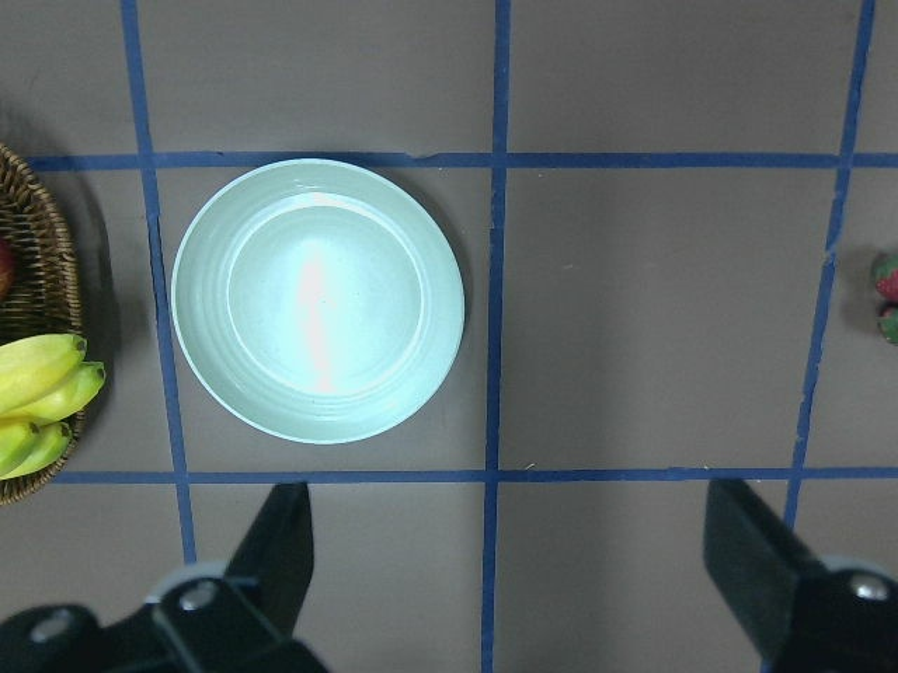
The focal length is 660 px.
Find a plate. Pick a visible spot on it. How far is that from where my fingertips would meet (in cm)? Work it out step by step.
Where the fingertips would meet: at (507, 493), depth: about 15.9 cm
Plate: at (319, 295), depth: about 46.4 cm
Forward = object depth - fingertip depth = 46.4 - 15.9 = 30.5 cm
Right of the fingertips: about -11.1 cm
Down from the fingertips: about -6.6 cm
Straight-line distance = sqrt(forward^2 + right^2 + down^2) = sqrt(30.5^2 + (-11.1)^2 + (-6.6)^2) = 33.1 cm
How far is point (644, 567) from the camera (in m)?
0.53
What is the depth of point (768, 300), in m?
0.48
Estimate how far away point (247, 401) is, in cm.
47.1
